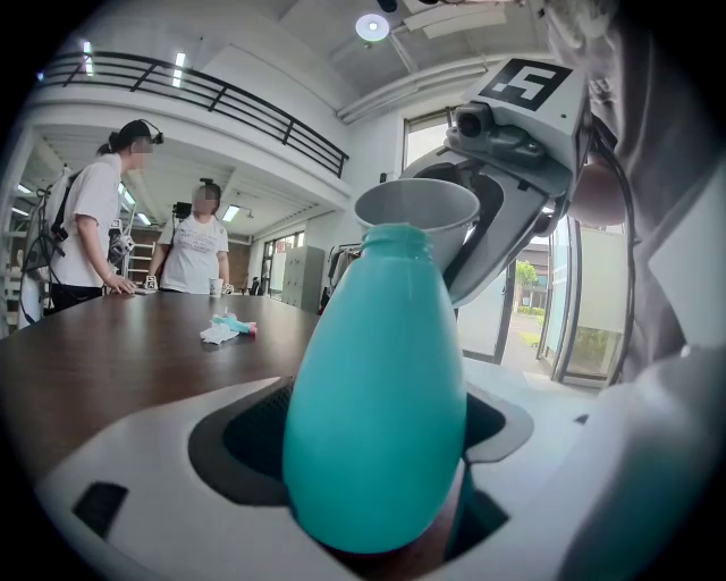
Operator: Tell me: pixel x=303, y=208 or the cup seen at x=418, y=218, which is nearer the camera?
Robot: The cup seen at x=418, y=218
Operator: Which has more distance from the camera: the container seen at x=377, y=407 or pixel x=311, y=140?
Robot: Pixel x=311, y=140
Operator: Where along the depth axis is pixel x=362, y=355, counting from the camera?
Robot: 6.2 cm
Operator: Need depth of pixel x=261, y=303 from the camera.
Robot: 68.9 cm
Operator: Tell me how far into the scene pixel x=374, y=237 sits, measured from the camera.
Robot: 8.5 cm
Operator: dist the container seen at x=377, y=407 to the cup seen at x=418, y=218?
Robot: 12.3 cm
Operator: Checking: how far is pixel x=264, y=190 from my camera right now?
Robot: 277.5 cm
